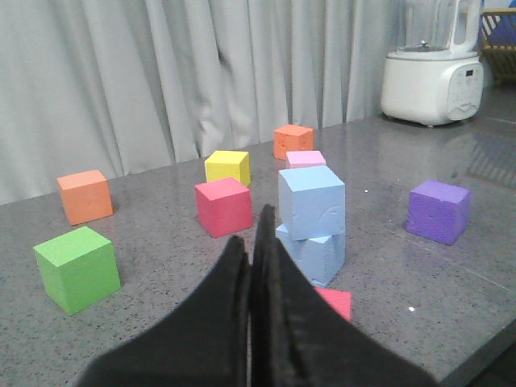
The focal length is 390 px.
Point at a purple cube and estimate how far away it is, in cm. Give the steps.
Location: (438, 205)
Edges: (408, 204), (467, 219)
Span in pixels = sqrt((467 - 408)^2 + (219 - 204)^2) = 61 px
Actual span ≈ 8.2 cm
Distance from the camera = focal length * actual span / span in pixels = 390 * 8.2 / 61 = 52.4 cm
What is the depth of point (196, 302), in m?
0.081
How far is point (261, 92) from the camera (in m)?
0.911
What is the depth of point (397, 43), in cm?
112.7
